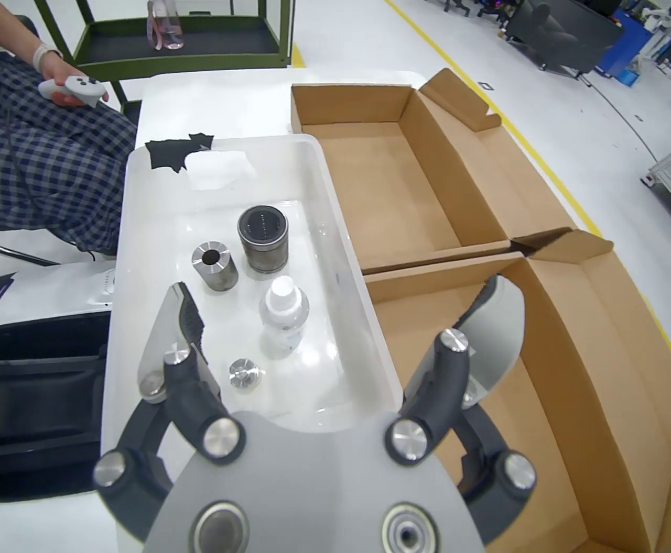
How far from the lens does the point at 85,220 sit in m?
0.477

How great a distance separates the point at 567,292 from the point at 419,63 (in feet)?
8.290

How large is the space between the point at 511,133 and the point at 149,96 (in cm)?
223.6

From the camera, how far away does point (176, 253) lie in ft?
1.018

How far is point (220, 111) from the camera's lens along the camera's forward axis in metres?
0.434

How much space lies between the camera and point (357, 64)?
1.840 meters

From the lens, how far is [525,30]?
2.693 metres

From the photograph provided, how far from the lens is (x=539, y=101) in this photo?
7.120ft

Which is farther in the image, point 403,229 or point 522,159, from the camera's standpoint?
point 522,159

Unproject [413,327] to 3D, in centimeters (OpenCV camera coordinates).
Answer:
(10.5, 7.3, 30.3)

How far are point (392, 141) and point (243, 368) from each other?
1.438 ft

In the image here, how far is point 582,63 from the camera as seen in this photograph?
2.688m

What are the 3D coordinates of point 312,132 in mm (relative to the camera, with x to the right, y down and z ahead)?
(-28, -236, 434)

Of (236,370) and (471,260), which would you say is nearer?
(236,370)

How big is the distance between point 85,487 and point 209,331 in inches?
16.25

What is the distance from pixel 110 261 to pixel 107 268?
0.110 feet

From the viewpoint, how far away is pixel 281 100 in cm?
46.7

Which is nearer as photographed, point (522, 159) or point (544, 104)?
point (522, 159)

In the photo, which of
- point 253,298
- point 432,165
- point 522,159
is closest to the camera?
point 253,298

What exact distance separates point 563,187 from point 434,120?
6.034ft

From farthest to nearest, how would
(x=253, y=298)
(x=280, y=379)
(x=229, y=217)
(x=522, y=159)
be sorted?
(x=522, y=159) → (x=229, y=217) → (x=253, y=298) → (x=280, y=379)

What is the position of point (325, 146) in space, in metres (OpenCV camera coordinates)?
(-0.004, -0.205, 0.421)

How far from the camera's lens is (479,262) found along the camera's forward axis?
0.273 metres
